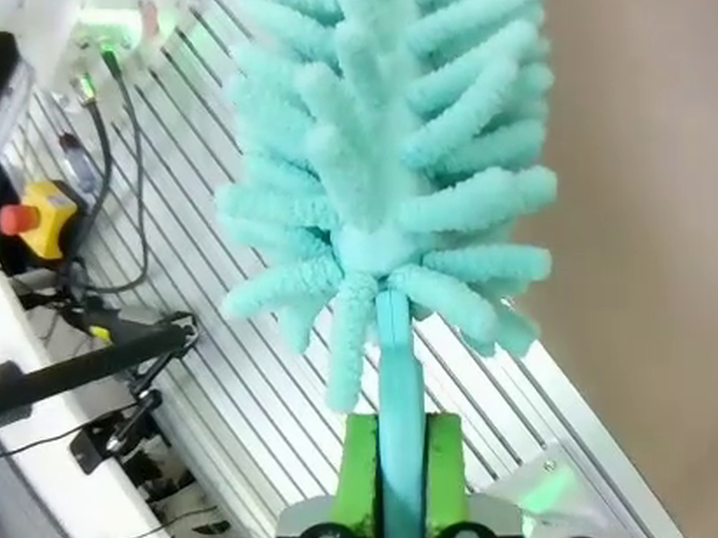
- What's the camera depth reading for the duster at (376, 126)? Say it as you would aloud.
- Eleven centimetres.
- What's the z-distance of the point at (154, 348) from the camera? Say it as you would aloud.
- Fifty-four centimetres.
- distance from the point at (184, 156) to the duster at (376, 126)? Say it as you would aloud.
- Sixty centimetres.
- What's the distance to the point at (137, 112) from the camera position? Say it as you would aloud.
- Seventy centimetres.
- If I drew a straight line from the point at (182, 112) to the point at (219, 322), how long would it be? Say it as you would aloud.
- Twenty-four centimetres.
- For this image, determine the depth of the point at (220, 510). Say it as you would aloud.
- Seventy-three centimetres.
- what is distance of the point at (184, 156) to the camera
Say it as you would aloud.
- Sixty-seven centimetres.
- Not the pixel distance, the real one: how far is the point at (220, 510) from the point at (137, 112)? Say it as you would aloud.
- Forty-nine centimetres.
